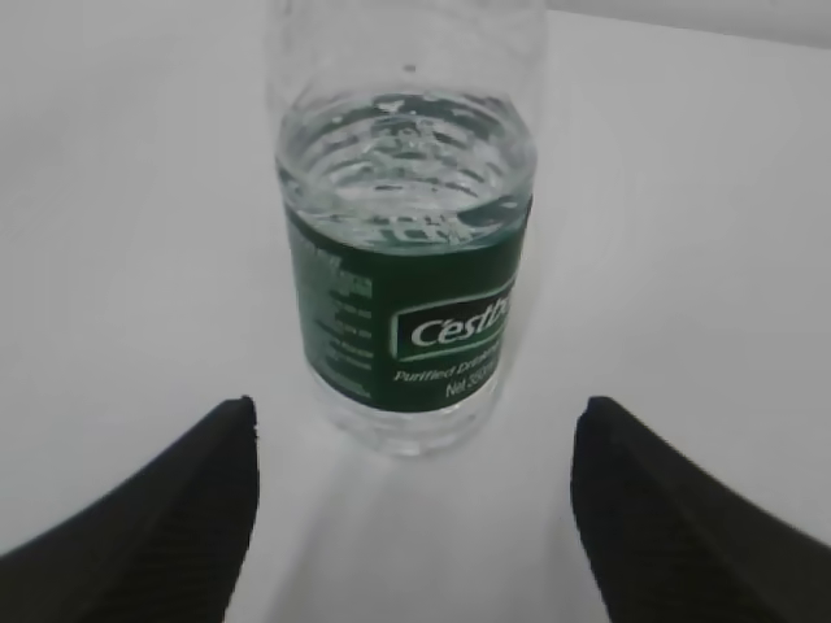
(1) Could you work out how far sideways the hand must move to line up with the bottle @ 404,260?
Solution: Close to 0.001 metres left.
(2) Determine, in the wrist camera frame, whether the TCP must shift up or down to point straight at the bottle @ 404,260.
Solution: That's a move up.
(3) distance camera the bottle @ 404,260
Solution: I'd estimate 0.133 metres.
